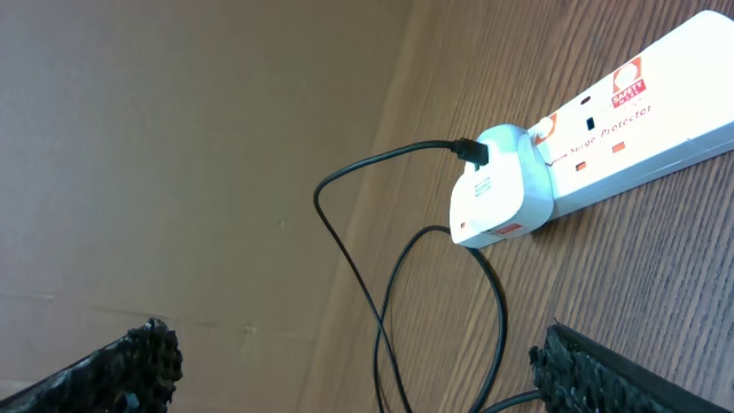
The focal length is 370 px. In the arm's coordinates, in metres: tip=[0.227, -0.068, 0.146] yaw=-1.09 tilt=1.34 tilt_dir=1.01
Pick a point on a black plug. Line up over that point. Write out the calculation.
Black plug: pixel (473, 150)
Going straight down, the gripper lands at: (730, 382)
Offset right in the picture ≈ -0.046 m
Offset up in the picture ≈ 0.136 m
Picture right, in the arm's axes = (cos(yaw), sin(yaw)) = (cos(-1.09), sin(-1.09)) = (0.462, -0.887)
Picture up, in the arm's axes = (-sin(yaw), cos(yaw)) = (0.887, 0.462)
Move = offset right × picture right + offset up × picture up = -0.046 × (0.462, -0.887) + 0.136 × (0.887, 0.462) = (0.099, 0.104) m
New position = tip + move = (0.227, -0.068) + (0.099, 0.104) = (0.326, 0.036) m
Length of the move = √(0.099² + 0.104²) = 0.144 m
Lined up to begin with (within 0.02 m)? 0.144 ≥ 0.02, so no
